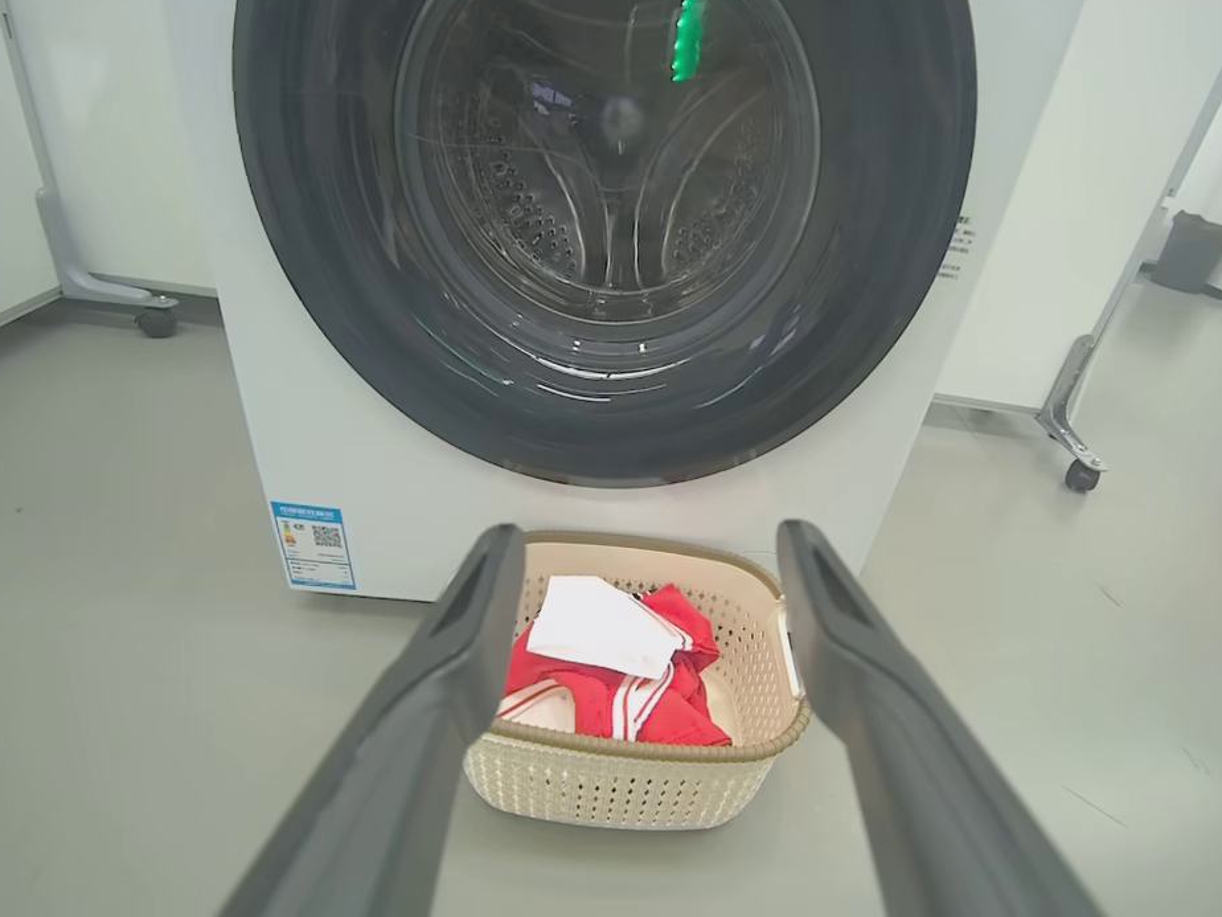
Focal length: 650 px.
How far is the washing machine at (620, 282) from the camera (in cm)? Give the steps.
Real span ~ 60.3 cm
Endpoints: (216, 282), (971, 282)
Apparent span = 971 - 216 = 755 px
Distance = focal length * real span / apparent span = 650 * 60.3 / 755 = 51.9 cm
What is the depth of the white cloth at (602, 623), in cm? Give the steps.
Real span ~ 12.6 cm
Endpoints: (541, 610), (686, 642)
Apparent span = sqrt((686 - 541)**2 + (642 - 610)**2) = 148 px
Distance = focal length * real span / apparent span = 650 * 12.6 / 148 = 55.3 cm
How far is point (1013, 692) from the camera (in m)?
0.712
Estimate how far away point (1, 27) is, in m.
0.818
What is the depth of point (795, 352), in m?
0.504
